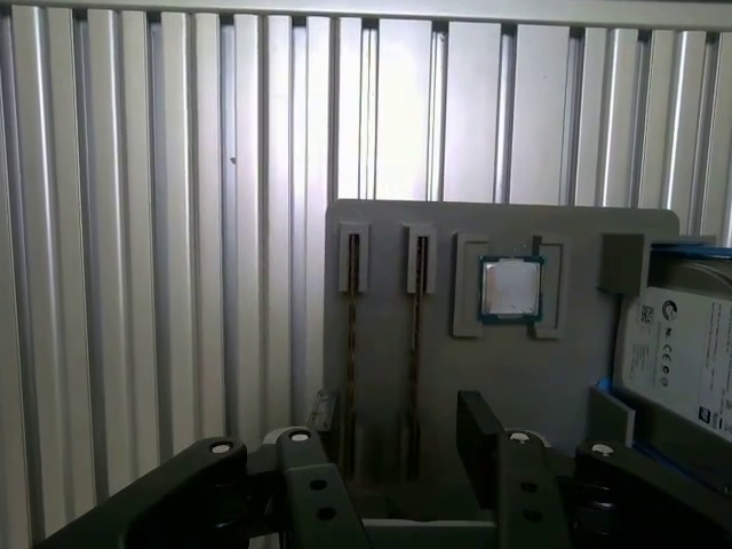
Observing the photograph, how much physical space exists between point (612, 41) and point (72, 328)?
1.164 ft

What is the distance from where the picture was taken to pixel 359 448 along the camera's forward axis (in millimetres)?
267

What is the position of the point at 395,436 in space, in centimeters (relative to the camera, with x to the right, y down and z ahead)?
(1.7, 9.2, 26.7)

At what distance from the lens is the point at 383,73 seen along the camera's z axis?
25.3 centimetres

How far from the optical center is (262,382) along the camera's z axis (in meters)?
0.272

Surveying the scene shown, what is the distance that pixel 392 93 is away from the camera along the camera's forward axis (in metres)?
0.254

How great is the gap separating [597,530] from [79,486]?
29.8 cm

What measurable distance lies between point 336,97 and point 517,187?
115 millimetres

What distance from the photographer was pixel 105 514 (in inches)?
3.10

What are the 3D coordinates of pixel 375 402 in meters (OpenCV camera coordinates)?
(0.005, 0.071, 0.264)

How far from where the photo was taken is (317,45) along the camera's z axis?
250mm

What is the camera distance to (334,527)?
0.246ft

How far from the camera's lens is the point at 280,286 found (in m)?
0.265

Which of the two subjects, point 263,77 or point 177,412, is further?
point 177,412

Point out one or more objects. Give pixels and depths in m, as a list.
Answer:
- square silver processor chip (510, 286): 0.249 m
- grey holder plate (572, 378): 0.267 m

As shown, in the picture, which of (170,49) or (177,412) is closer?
(170,49)

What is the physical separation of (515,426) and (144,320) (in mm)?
229
